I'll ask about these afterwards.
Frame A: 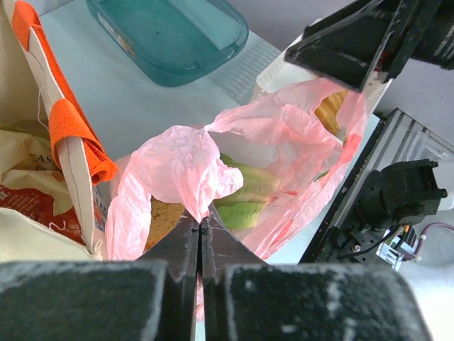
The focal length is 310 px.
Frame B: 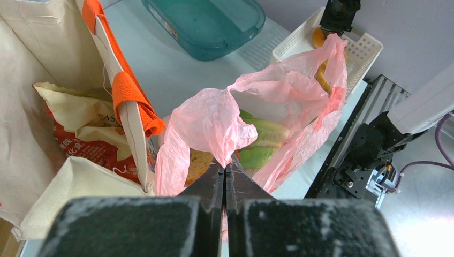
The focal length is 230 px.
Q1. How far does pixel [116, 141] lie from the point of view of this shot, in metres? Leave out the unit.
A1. 0.355

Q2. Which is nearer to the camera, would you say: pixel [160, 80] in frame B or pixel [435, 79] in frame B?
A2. pixel [435, 79] in frame B

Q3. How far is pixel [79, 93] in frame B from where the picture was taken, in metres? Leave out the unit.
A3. 0.364

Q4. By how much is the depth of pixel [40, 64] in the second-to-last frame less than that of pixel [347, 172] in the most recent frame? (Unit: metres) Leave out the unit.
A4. 0.222

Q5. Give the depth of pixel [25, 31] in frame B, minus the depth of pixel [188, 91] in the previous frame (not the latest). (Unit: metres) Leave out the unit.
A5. -0.305

